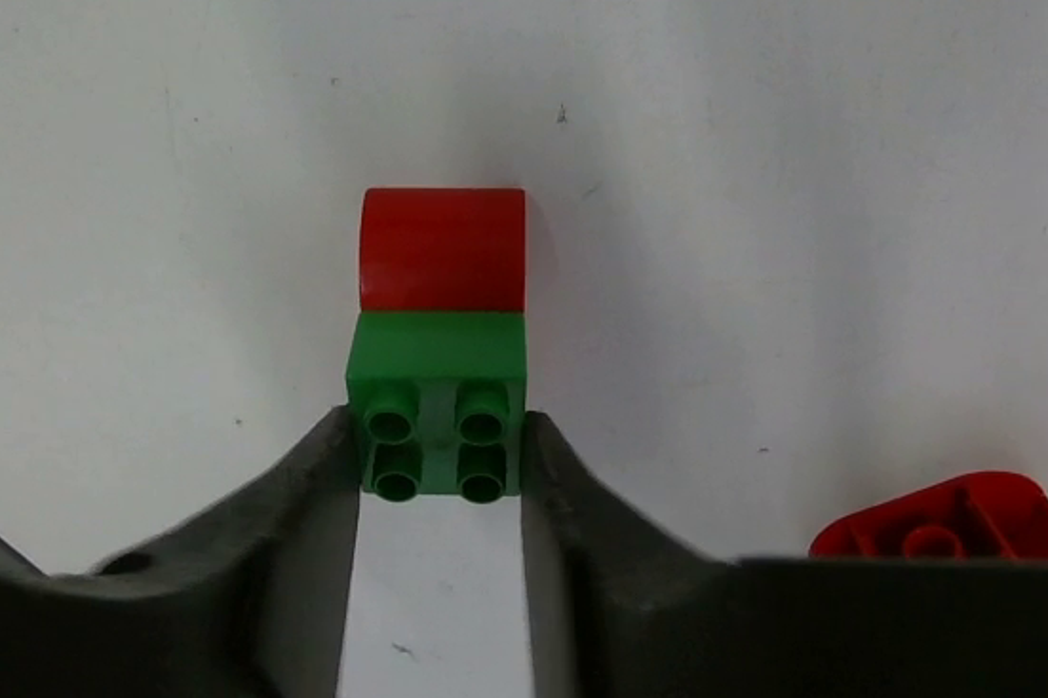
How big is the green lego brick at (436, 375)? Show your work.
Physical size ≈ 3.5 cm
Endpoints: (436, 312), (436, 493)
Size in pixels = 493 − 312 = 181 px
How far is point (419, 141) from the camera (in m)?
0.142
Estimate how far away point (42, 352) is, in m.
0.177
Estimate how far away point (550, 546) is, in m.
0.087
